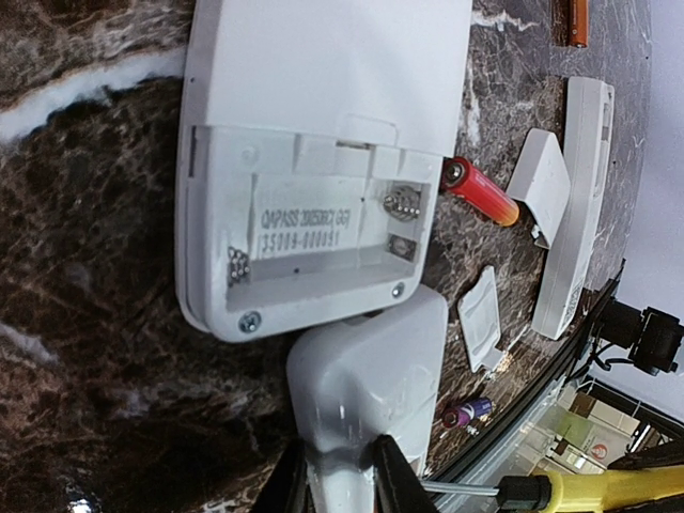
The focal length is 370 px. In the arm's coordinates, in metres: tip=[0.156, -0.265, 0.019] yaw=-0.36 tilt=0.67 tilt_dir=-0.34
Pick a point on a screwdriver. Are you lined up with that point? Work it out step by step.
Screwdriver: at (552, 492)
Going straight down, the gripper lands at: (341, 452)
Offset right in the picture ≈ 0.055 m
Offset up in the picture ≈ -0.032 m
Picture right, in the arm's axes = (cos(yaw), sin(yaw)) = (cos(-0.36), sin(-0.36)) = (0.936, -0.352)
Picture up, in the arm's axes = (-sin(yaw), cos(yaw)) = (0.352, 0.936)
Move = offset right × picture right + offset up × picture up = 0.055 × (0.936, -0.352) + (-0.032) × (0.352, 0.936) = (0.040, -0.049) m
Goal = tip + move = (0.156, -0.265) + (0.040, -0.049) = (0.196, -0.314) m
Distance to move = √(0.040² + (-0.049)²) = 0.063 m
Lined up (within 0.02 m)? 0.063 ≥ 0.02, so no
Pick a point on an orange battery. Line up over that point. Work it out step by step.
Orange battery: at (578, 18)
Going straight down, the gripper lands at: (341, 452)
Offset right in the picture ≈ 0.158 m
Offset up in the picture ≈ 0.143 m
Picture right, in the arm's axes = (cos(yaw), sin(yaw)) = (cos(-0.36), sin(-0.36)) = (0.936, -0.352)
Picture up, in the arm's axes = (-sin(yaw), cos(yaw)) = (0.352, 0.936)
Move = offset right × picture right + offset up × picture up = 0.158 × (0.936, -0.352) + 0.143 × (0.352, 0.936) = (0.198, 0.078) m
Goal = tip + move = (0.156, -0.265) + (0.198, 0.078) = (0.354, -0.187) m
Distance to move = √(0.198² + 0.078²) = 0.213 m
Lined up before moving (within 0.02 m)? 0.213 ≥ 0.02, so no
